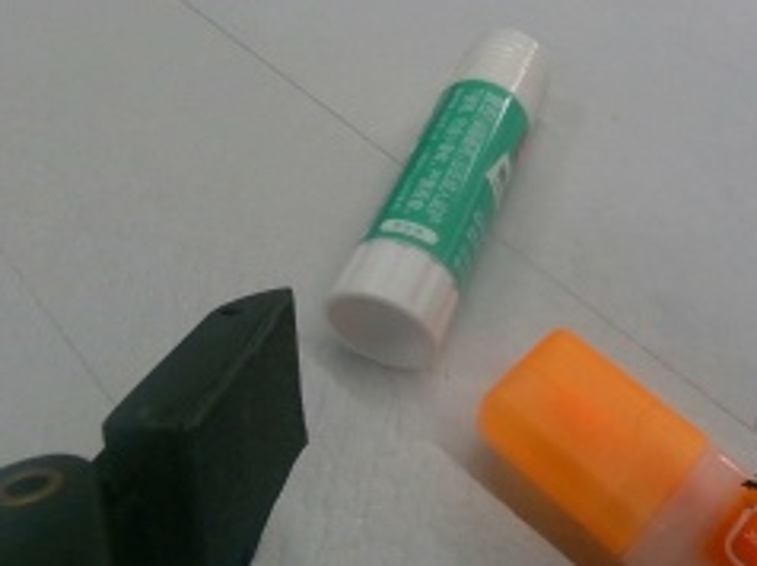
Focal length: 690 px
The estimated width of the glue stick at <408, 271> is 22 mm.
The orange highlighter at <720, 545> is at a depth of 113 mm.
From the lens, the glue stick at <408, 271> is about 138 mm away.
